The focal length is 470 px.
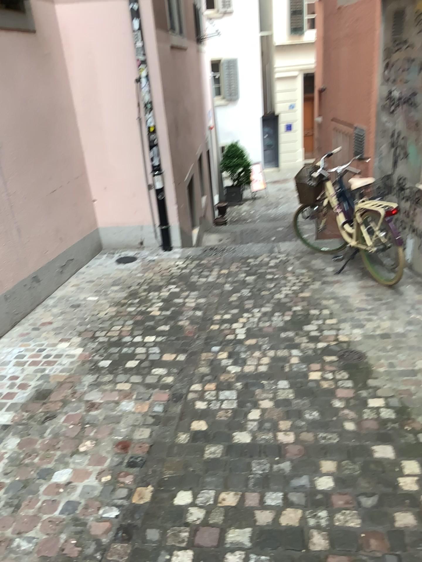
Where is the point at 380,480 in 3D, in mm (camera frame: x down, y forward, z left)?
(909, 2055, -751)

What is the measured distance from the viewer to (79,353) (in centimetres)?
349

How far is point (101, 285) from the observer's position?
493 centimetres

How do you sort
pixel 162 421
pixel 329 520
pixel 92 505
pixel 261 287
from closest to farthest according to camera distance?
pixel 329 520, pixel 92 505, pixel 162 421, pixel 261 287

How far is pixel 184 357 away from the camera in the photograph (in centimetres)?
335

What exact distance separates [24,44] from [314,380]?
399 cm

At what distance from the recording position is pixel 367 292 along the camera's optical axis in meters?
4.22

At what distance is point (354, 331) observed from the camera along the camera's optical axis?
3488 millimetres

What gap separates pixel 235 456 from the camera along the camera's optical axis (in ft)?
7.58

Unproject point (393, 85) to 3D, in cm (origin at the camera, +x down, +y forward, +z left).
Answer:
(-176, 433, -170)

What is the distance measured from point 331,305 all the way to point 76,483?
2566 millimetres

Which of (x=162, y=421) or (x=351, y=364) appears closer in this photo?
(x=162, y=421)

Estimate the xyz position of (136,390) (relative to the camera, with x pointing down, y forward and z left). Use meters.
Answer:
(0.74, 2.97, 0.47)

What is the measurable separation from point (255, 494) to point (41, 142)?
3.98m

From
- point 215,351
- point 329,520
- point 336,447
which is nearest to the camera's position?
point 329,520

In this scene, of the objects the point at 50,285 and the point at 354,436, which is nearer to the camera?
the point at 354,436

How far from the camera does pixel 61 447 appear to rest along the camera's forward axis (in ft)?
8.12

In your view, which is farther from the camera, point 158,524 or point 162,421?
point 162,421

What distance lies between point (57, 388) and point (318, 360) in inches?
68.5

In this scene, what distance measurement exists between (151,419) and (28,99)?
3346mm

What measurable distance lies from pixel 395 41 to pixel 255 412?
363 centimetres

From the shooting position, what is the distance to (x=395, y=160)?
450cm

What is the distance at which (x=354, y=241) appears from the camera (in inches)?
179
